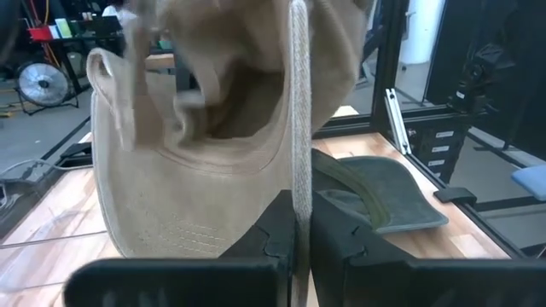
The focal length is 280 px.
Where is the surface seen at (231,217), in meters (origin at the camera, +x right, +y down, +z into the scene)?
(-0.027, 0.039, 0.174)

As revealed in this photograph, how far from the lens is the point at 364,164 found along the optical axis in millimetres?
484

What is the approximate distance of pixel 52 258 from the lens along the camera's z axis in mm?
403

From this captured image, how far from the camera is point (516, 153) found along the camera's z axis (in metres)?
2.047

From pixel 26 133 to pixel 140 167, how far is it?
12.930 ft

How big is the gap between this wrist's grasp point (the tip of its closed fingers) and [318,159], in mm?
383

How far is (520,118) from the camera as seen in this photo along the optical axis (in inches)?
79.04

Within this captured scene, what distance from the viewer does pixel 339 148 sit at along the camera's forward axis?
0.630m

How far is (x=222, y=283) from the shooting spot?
36 mm

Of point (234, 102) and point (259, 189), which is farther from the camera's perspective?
point (234, 102)

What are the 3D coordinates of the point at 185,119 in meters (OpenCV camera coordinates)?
(-0.061, -0.025, 0.189)

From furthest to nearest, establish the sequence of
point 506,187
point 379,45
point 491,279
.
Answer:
point 506,187
point 379,45
point 491,279

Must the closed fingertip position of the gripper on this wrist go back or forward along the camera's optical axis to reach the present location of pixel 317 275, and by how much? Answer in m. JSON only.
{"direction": "back", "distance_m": 0.026}

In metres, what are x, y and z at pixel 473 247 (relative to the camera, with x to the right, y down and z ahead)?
(0.270, 0.125, 0.372)

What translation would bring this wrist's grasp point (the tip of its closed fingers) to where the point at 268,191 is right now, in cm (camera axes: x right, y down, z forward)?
(-1.4, 0.1, 4.9)

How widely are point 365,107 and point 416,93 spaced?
2838 mm

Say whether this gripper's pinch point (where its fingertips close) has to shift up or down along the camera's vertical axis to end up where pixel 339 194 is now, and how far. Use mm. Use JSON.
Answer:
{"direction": "down", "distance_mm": 45}

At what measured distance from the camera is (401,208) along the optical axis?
42.9cm

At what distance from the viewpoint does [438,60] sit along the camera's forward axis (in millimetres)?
2701

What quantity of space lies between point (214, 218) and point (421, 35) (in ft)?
12.792

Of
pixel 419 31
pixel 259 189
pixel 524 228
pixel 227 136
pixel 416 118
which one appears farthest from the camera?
pixel 419 31

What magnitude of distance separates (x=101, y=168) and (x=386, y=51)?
578 mm

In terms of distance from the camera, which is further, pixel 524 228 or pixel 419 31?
pixel 419 31

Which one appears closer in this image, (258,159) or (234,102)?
(258,159)

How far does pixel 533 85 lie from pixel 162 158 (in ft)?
8.425

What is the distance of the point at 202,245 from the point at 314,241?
0.115 m

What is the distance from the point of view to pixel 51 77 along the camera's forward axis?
359.7cm
